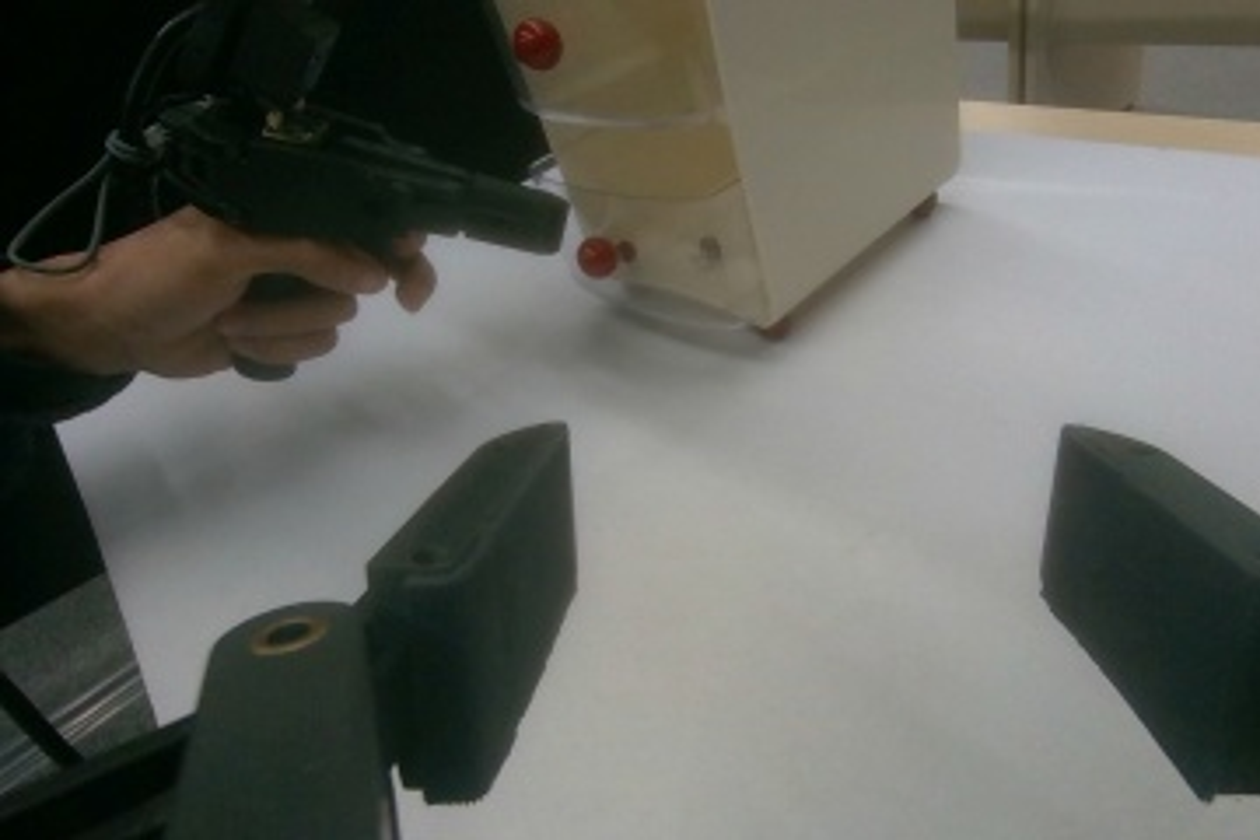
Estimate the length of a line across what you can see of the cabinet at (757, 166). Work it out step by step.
Physical size: about 19.7 cm
Edges: (558, 166), (957, 166)
Size in the image = 957 - 558 = 399 px
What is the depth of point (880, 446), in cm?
27.5
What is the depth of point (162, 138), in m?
0.257
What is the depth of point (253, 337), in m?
0.308
